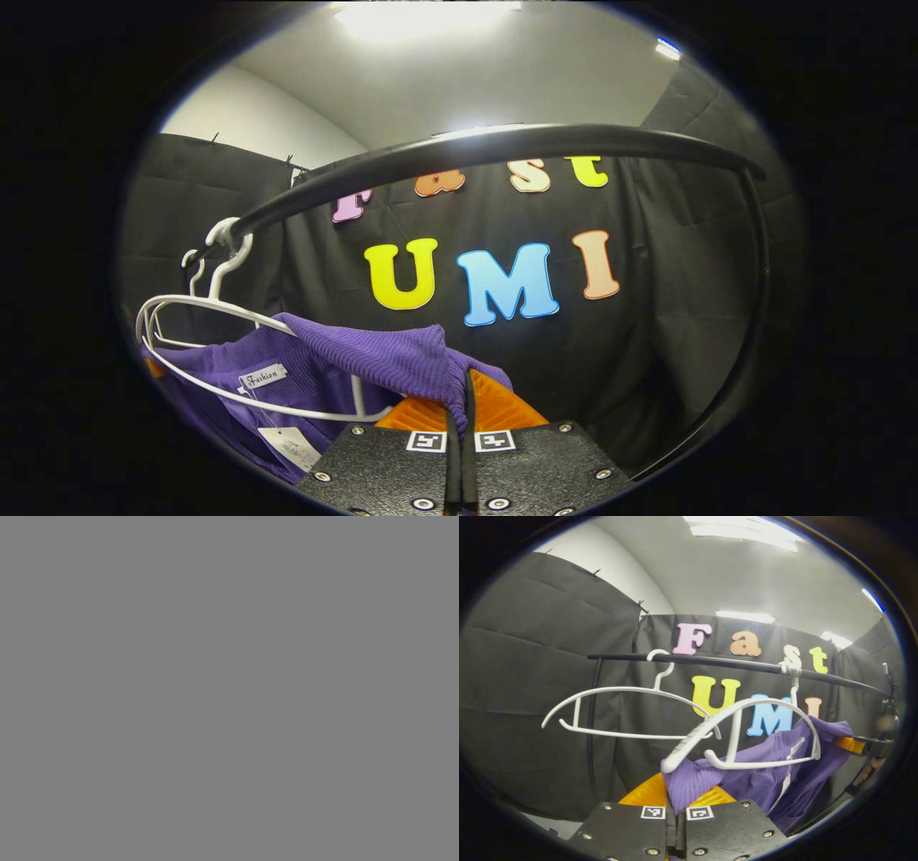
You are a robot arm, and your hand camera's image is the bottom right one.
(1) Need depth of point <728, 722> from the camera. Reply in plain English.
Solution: Approximately 872 mm.
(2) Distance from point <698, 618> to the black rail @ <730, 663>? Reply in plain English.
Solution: It comes to 1104 mm.
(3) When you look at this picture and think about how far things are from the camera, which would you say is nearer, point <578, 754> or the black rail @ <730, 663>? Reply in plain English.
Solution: the black rail @ <730, 663>
